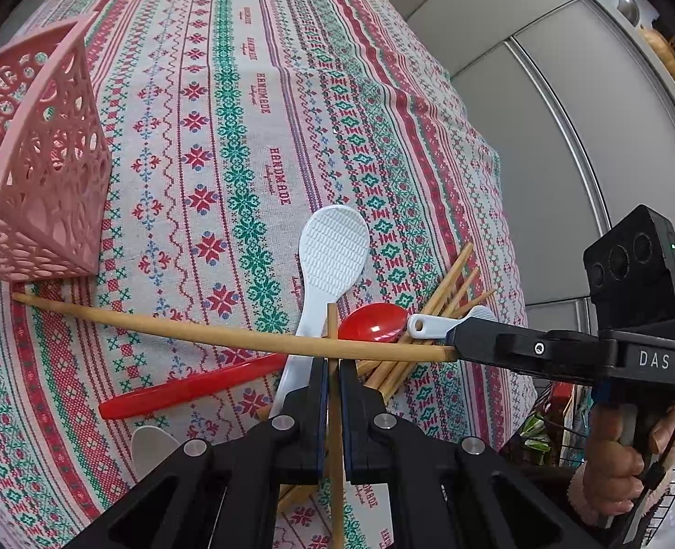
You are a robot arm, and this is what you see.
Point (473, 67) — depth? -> Its depth is about 63.8 cm.
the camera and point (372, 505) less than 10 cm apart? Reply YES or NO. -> NO
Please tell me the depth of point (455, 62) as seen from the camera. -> 68.4 cm from the camera.
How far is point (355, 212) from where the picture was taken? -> Maybe 17.9 cm.
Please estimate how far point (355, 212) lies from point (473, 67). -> They're about 86.6 cm apart.
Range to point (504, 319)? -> Roughly 26.1 cm.
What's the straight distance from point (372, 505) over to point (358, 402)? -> They're about 14.2 cm apart.
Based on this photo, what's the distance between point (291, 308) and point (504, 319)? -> Somewhere around 22.9 cm.
